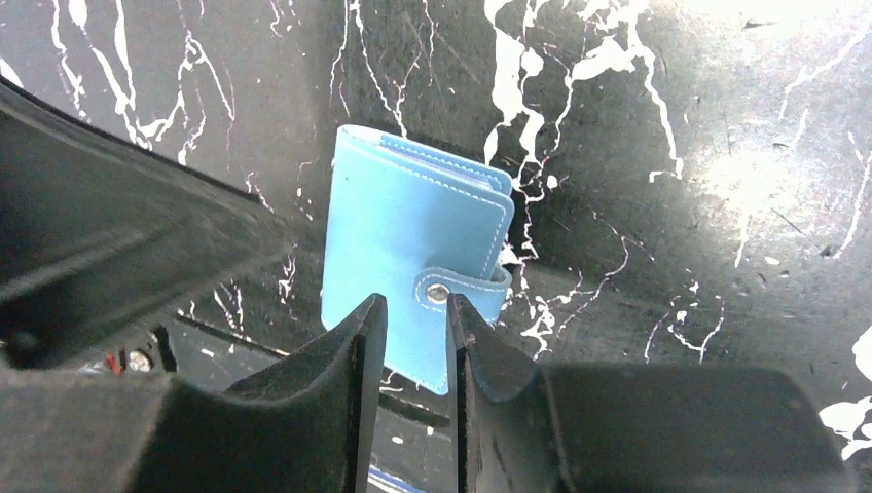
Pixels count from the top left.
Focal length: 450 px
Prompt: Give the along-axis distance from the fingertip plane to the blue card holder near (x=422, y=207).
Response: Still 4.2 cm.

